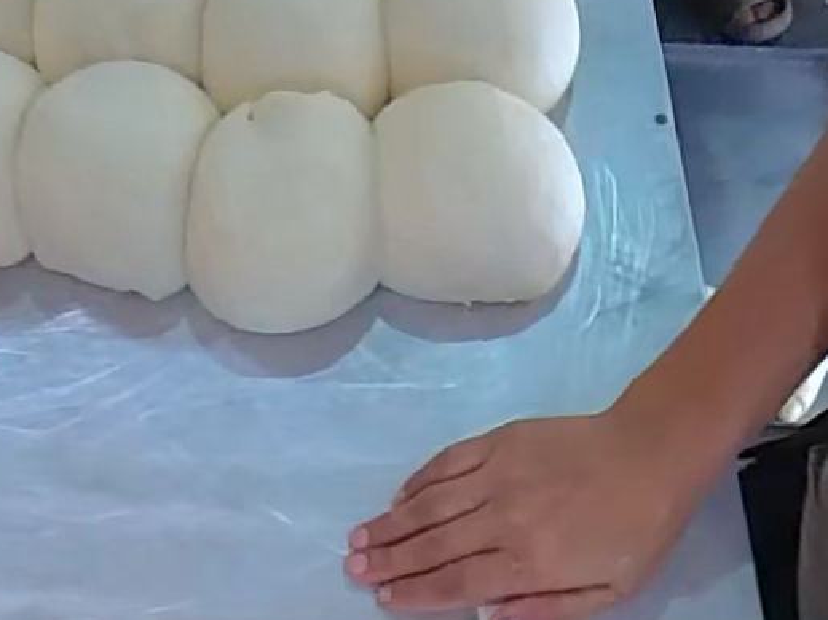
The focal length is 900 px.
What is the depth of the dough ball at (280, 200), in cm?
46.7
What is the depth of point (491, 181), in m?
0.447
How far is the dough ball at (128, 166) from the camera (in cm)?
48.1
